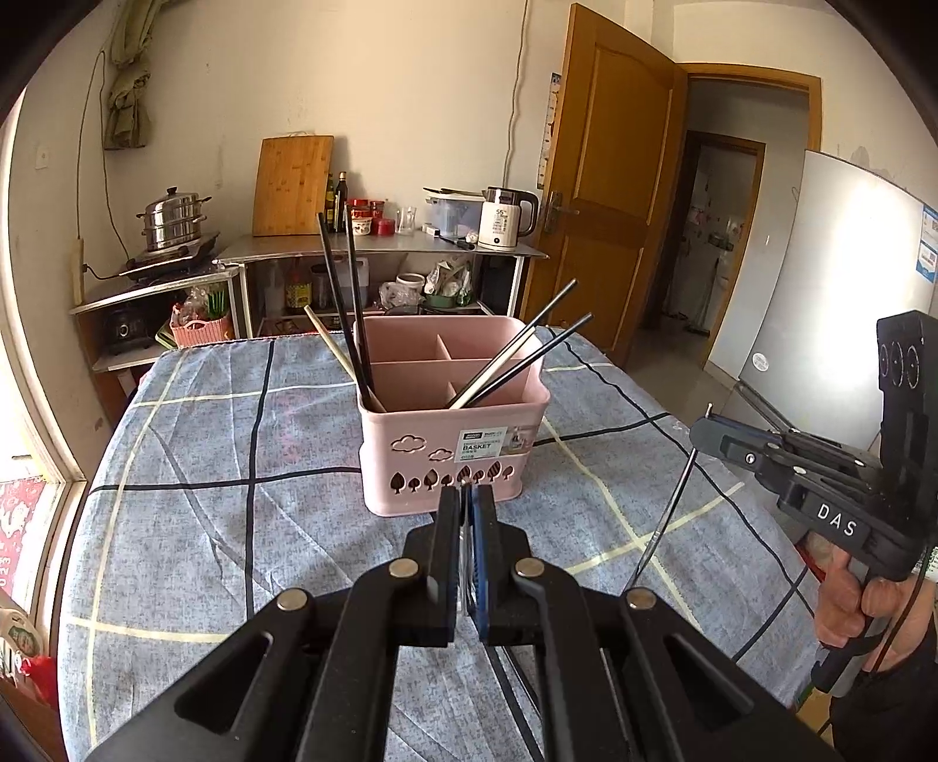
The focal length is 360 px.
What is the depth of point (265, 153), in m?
1.038
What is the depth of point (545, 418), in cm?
43.9
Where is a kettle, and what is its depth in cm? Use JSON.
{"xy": [499, 223], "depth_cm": 118.7}
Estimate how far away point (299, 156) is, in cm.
109.5
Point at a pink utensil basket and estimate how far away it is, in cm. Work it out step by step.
Location: (418, 448)
Edge pixels: (361, 416), (543, 414)
Span in the image = √((543 − 361)² + (416 − 414)²) = 182 px
Real span ≈ 13.8 cm
Distance = focal length × real span / span in the image = 360 × 13.8 / 182 = 27.3 cm
